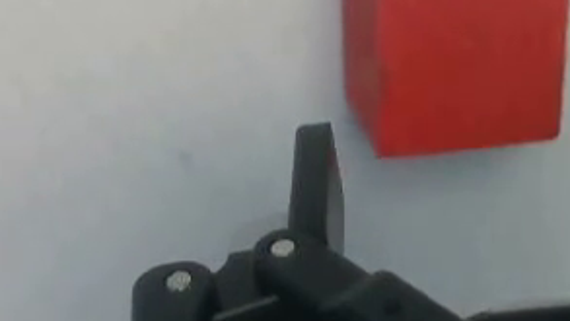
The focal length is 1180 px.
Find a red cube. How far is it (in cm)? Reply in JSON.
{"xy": [456, 0], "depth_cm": 28.8}
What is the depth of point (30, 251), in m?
0.344
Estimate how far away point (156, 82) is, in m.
0.330
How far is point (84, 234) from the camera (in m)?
0.345
